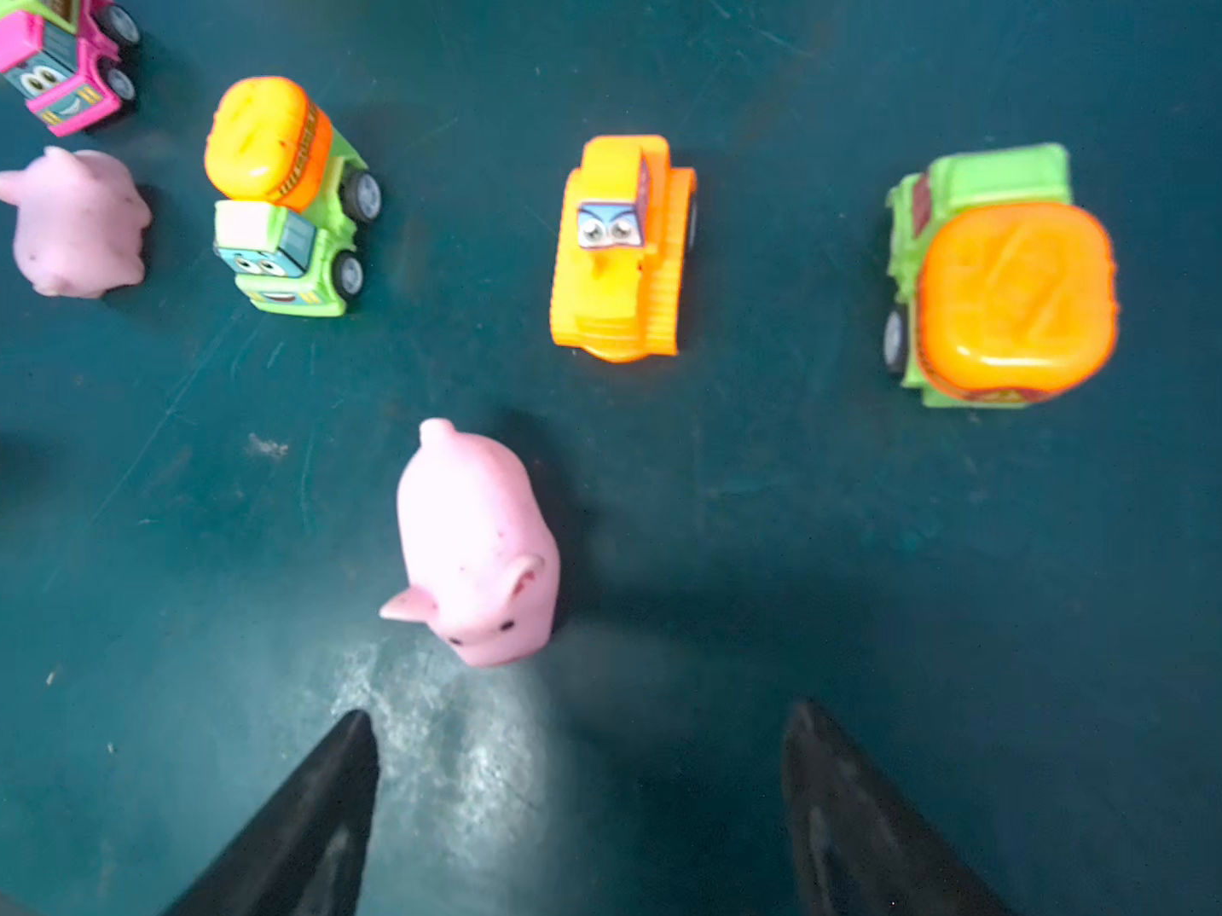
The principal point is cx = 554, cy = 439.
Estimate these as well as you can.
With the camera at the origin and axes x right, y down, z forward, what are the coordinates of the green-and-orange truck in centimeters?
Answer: (6.9, -1.8, 9.2)
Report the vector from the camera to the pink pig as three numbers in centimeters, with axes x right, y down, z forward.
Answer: (-1.7, 2.6, 11.1)
